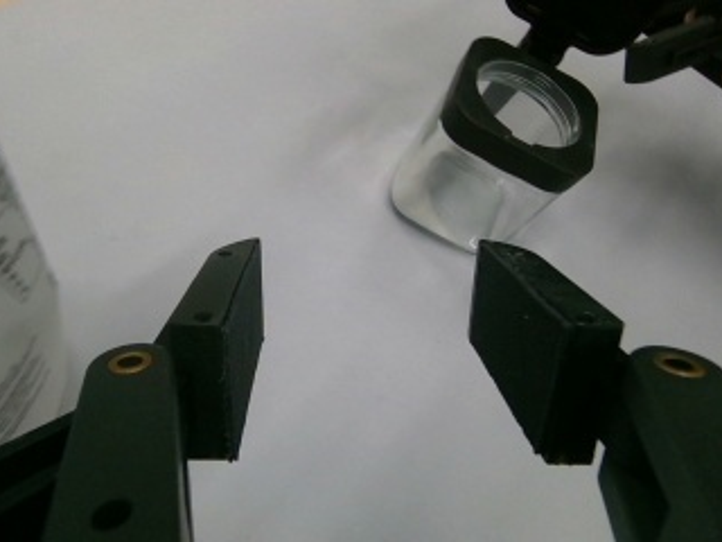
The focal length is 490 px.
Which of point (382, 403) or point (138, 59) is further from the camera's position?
point (138, 59)

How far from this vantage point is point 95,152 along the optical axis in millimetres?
240

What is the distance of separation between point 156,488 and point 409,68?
356mm

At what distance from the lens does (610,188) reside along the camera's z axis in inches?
14.48

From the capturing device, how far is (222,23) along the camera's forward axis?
315 mm

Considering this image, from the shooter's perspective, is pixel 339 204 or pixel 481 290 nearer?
pixel 481 290

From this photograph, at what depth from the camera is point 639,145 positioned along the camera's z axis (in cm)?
40.8

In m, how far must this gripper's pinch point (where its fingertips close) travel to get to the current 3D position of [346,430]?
0.126

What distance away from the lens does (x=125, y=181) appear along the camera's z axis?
238mm

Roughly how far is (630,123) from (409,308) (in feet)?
0.952

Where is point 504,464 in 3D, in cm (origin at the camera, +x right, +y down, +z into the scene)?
(6.7, 9.1, 23.7)

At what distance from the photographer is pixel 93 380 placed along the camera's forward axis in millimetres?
64

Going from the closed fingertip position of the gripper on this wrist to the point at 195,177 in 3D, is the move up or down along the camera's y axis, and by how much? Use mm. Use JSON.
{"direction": "up", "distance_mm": 52}

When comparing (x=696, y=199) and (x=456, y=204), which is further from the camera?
(x=696, y=199)

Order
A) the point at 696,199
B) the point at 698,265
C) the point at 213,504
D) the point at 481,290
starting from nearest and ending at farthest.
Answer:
the point at 481,290, the point at 213,504, the point at 698,265, the point at 696,199

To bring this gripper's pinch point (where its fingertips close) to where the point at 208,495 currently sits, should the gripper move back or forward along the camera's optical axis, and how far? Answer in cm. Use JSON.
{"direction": "forward", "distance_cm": 7.4}

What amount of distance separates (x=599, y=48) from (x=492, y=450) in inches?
8.29

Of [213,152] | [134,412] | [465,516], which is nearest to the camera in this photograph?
[134,412]

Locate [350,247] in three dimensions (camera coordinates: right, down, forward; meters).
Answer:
(-0.006, -0.013, 0.266)

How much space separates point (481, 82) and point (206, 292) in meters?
0.208

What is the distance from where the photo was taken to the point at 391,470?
0.710 feet

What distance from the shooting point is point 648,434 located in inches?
2.52

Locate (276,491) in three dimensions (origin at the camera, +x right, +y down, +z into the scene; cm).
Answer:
(-3.5, 8.9, 19.6)

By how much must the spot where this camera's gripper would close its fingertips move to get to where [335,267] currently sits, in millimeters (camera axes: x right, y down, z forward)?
(-15, -4, 145)

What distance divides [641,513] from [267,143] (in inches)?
10.03

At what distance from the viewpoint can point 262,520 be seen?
18.9cm

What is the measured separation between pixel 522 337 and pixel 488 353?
0.57 inches
